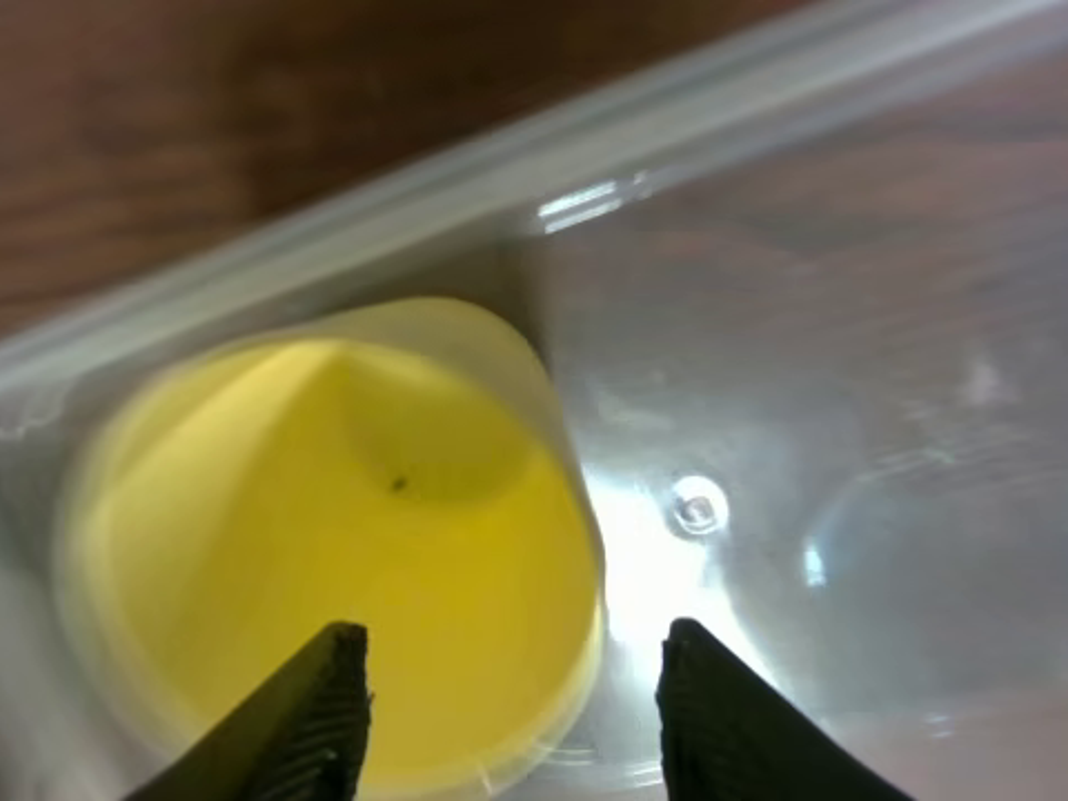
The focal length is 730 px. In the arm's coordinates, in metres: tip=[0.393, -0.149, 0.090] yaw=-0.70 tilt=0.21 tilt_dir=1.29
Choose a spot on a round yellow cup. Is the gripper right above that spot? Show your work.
Round yellow cup: at (434, 510)
Spot straight below the gripper: (524, 461)
Error right in the picture ~ -0.021 m
Error up in the picture ~ -0.012 m
Picture right, in the arm's axes = (cos(yaw), sin(yaw)) = (cos(-0.70), sin(-0.70)) = (0.765, -0.644)
Picture up, in the arm's axes = (-sin(yaw), cos(yaw)) = (0.644, 0.765)
Move = error right * picture right + error up * picture up = -0.021 * (0.765, -0.644) + (-0.012) * (0.644, 0.765) = (-0.024, 0.004) m
New position = tip + move = (0.393, -0.149) + (-0.024, 0.004) = (0.369, -0.145) m
Distance to move = sqrt((-0.024)**2 + 0.004**2) = 0.024 m
Lined up (within 0.02 m)? 0.024 >= 0.02, so no
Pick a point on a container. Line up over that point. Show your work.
Container: at (831, 248)
Spot straight below the gripper: (524, 461)
Error right in the picture ~ 0.068 m
Error up in the picture ~ 0.050 m
Picture right, in the arm's axes = (cos(yaw), sin(yaw)) = (cos(-0.70), sin(-0.70)) = (0.765, -0.644)
Picture up, in the arm's axes = (-sin(yaw), cos(yaw)) = (0.644, 0.765)
Move = error right * picture right + error up * picture up = 0.068 * (0.765, -0.644) + 0.050 * (0.644, 0.765) = (0.084, -0.006) m
New position = tip + move = (0.393, -0.149) + (0.084, -0.006) = (0.477, -0.155) m
Distance to move = sqrt(0.084**2 + (-0.006)**2) = 0.084 m
Already lined up (within 0.02 m)? 0.084 >= 0.02, so no
